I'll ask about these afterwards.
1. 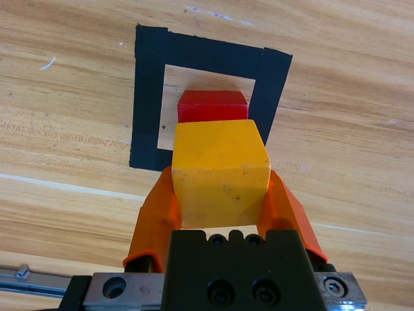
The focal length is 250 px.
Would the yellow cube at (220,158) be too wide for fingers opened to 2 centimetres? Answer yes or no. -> yes
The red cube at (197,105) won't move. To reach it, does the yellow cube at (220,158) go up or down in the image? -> up
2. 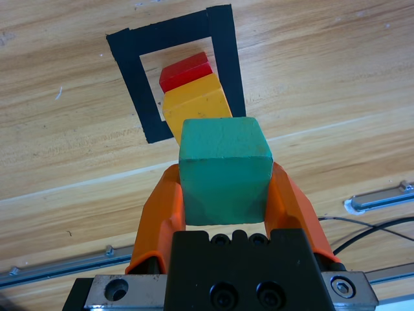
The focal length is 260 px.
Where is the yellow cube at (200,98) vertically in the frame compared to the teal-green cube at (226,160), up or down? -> up
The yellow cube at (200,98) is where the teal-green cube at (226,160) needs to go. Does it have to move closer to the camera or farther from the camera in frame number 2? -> farther
